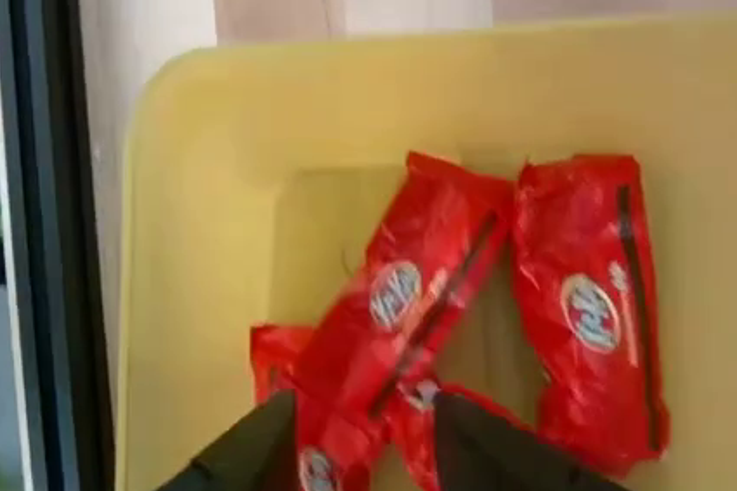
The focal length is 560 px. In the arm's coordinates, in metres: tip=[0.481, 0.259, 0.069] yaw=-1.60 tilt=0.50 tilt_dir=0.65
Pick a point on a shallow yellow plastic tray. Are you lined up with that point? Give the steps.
Shallow yellow plastic tray: at (280, 127)
Going straight down, the gripper lands at: (405, 396)
Offset right in the picture ≈ -0.028 m
Offset up in the picture ≈ 0.068 m
Picture right, in the arm's axes = (cos(yaw), sin(yaw)) = (cos(-1.60), sin(-1.60)) = (-0.029, -1.000)
Picture up, in the arm's axes = (-sin(yaw), cos(yaw)) = (1.000, -0.029)
Move = offset right × picture right + offset up × picture up = -0.028 × (-0.029, -1.000) + 0.068 × (1.000, -0.029) = (0.069, 0.026) m
Goal = tip + move = (0.481, 0.259) + (0.069, 0.026) = (0.550, 0.285) m
Length of the move = √(0.069² + 0.026²) = 0.074 m
Lined up (within 0.02 m)? 0.074 ≥ 0.02, so no
